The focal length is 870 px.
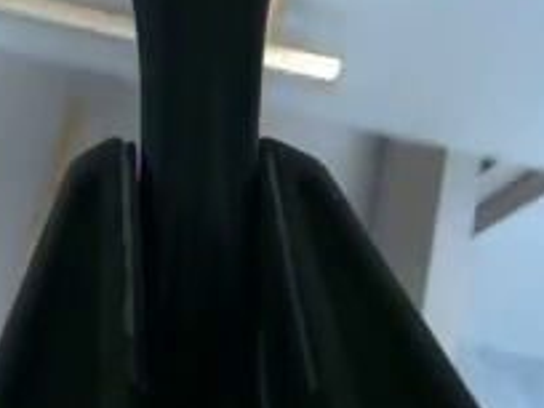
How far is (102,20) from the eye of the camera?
0.918ft

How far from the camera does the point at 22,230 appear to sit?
1.728 feet

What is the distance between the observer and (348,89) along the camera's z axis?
13.88 inches

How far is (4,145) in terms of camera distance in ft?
1.736

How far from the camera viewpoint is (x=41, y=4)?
26.9 cm

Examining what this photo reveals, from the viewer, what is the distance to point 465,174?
1.451 feet
